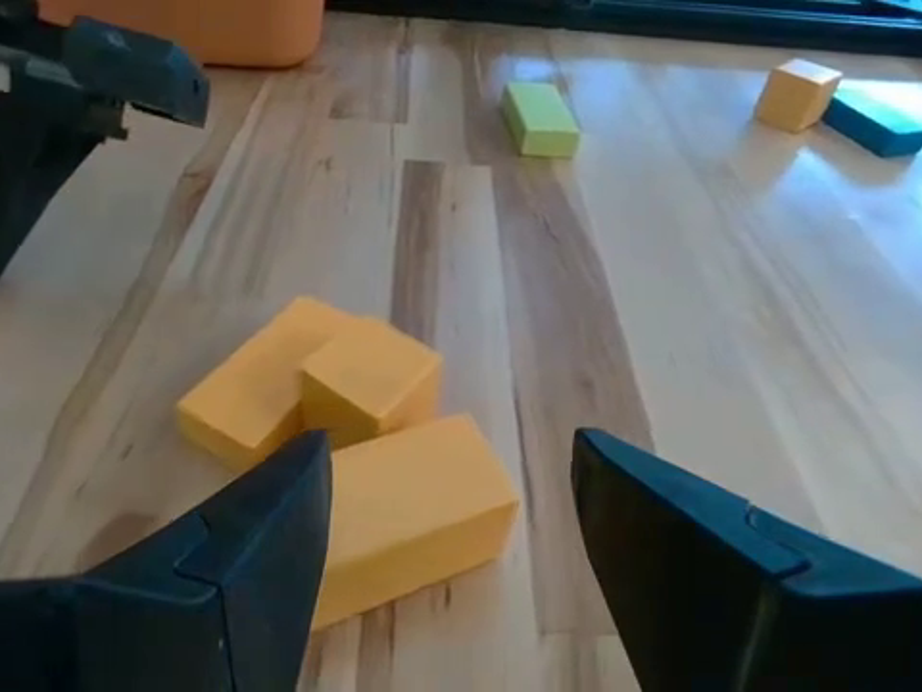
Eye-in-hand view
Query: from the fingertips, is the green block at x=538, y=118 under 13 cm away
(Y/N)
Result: N
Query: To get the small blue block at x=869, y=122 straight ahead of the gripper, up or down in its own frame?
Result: You'd move up.
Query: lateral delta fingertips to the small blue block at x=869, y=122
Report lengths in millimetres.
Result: Estimate: 258 mm right.
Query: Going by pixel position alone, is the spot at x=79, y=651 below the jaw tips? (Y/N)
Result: Y.
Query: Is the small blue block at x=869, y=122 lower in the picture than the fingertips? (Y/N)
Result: N.
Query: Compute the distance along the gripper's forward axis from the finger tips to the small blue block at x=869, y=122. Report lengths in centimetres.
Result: The small blue block at x=869, y=122: 28.6 cm.
